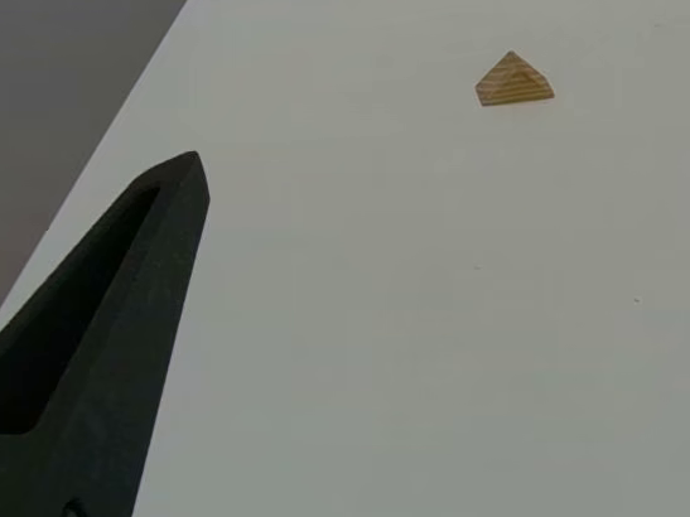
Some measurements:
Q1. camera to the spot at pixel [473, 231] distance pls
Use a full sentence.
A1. In camera coordinates, the spot at pixel [473, 231] has a depth of 42.6 centimeters.

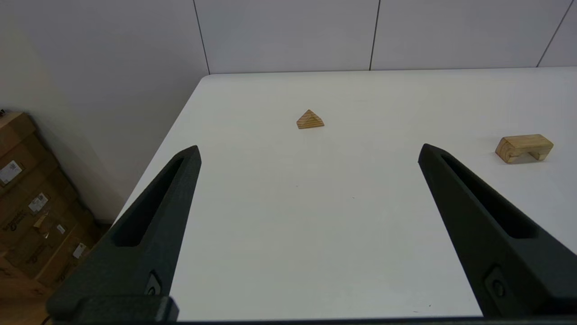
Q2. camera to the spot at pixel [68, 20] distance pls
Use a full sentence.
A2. In camera coordinates, the spot at pixel [68, 20] has a depth of 66.1 centimeters.

